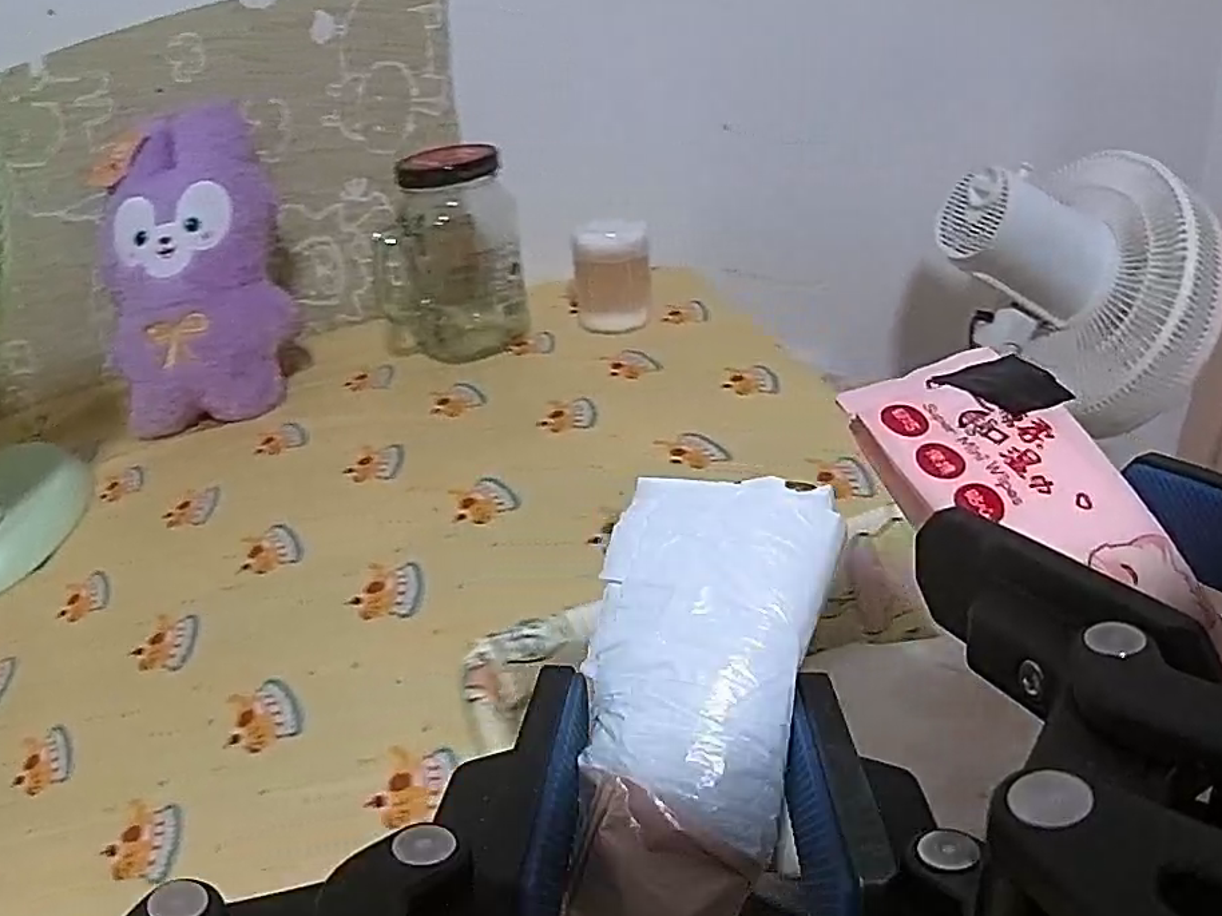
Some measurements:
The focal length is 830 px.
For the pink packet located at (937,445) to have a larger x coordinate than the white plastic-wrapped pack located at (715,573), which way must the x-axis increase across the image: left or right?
right

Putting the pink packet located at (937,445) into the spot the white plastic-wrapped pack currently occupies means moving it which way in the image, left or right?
left

